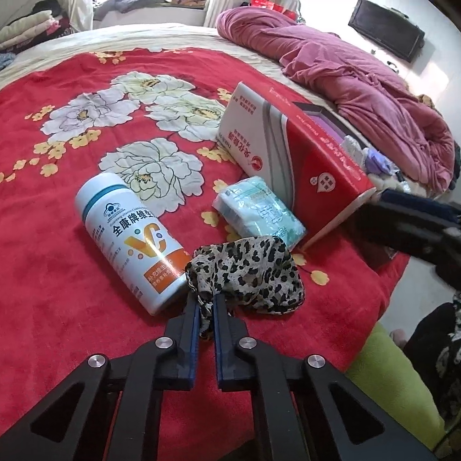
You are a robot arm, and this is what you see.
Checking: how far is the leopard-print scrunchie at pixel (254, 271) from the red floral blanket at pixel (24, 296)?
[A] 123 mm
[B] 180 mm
B
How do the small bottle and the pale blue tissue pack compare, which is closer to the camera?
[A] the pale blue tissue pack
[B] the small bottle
B
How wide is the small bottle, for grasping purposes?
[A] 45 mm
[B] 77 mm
A
